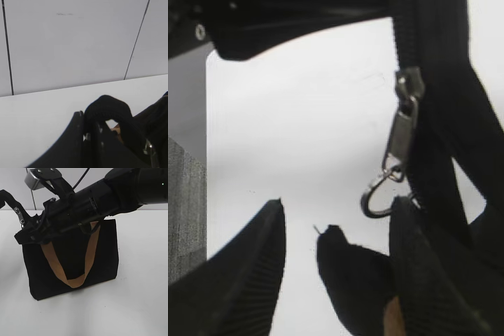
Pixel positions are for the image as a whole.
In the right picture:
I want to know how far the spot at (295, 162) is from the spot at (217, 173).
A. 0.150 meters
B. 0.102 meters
B.
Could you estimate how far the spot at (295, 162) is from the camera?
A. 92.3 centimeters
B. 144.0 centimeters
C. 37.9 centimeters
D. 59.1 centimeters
C.
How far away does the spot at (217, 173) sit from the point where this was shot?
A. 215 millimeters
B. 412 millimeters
B.
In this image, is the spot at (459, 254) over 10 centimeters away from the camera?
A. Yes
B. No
B.
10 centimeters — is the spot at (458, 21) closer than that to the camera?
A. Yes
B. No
A.
